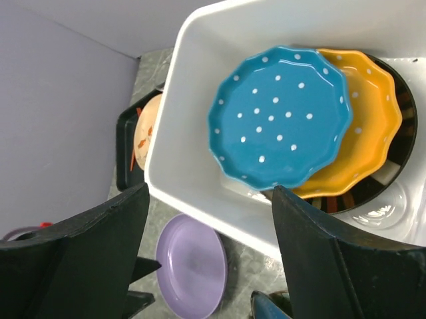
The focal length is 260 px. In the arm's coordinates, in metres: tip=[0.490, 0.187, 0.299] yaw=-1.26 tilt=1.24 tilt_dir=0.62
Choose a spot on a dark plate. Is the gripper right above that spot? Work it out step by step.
Dark plate: pixel (394, 166)
Spot straight below the gripper: (339, 207)
Gap right in the picture ≈ 0.062 m
Gap up in the picture ≈ 0.041 m
Picture right, in the arm's axes = (cos(yaw), sin(yaw)) = (cos(-1.26), sin(-1.26)) = (0.306, -0.952)
Picture up, in the arm's axes = (-sin(yaw), cos(yaw)) = (0.952, 0.306)
Move = gap right × picture right + gap up × picture up = 0.062 × (0.306, -0.952) + 0.041 × (0.952, 0.306) = (0.058, -0.046) m
New position = tip + move = (0.490, 0.187) + (0.058, -0.046) = (0.548, 0.141) m
Distance to move = √(0.058² + (-0.046)²) = 0.074 m
Lined up (within 0.02 m)? 0.074 ≥ 0.02, so no
